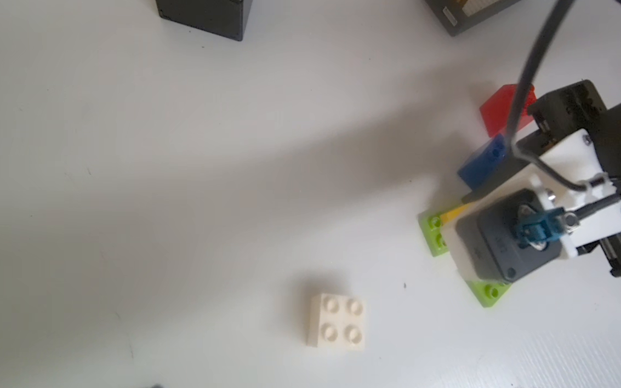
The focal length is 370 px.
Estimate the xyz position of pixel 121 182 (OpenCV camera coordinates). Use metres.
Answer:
(-0.131, -0.008, 0.273)

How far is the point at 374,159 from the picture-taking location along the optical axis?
0.314 meters

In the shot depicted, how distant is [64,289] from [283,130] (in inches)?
7.07

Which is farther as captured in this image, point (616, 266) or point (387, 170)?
point (387, 170)

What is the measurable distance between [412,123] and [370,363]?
7.70 inches

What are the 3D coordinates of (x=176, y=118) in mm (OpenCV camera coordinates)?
(-101, -54, 294)

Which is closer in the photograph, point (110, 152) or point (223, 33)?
point (110, 152)

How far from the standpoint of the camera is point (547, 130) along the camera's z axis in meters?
0.211

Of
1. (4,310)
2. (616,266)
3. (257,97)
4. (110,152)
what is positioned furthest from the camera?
(257,97)

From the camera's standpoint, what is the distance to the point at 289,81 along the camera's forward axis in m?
0.322

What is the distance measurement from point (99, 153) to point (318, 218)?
0.534 feet

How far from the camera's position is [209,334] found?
0.252 meters

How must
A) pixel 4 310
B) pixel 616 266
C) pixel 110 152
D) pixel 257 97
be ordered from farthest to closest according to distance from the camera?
1. pixel 257 97
2. pixel 110 152
3. pixel 4 310
4. pixel 616 266

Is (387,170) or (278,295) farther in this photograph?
(387,170)

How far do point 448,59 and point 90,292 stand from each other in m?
0.356

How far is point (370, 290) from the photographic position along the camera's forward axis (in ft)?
0.917

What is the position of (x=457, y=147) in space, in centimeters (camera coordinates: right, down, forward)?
(13.8, -4.1, 33.3)

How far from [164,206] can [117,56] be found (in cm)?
12.1

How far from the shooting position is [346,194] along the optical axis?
0.983 feet

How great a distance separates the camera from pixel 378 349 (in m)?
0.267

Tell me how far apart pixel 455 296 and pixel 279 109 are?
0.670 feet

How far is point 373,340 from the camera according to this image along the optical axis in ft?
0.882

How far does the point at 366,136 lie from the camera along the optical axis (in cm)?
31.9
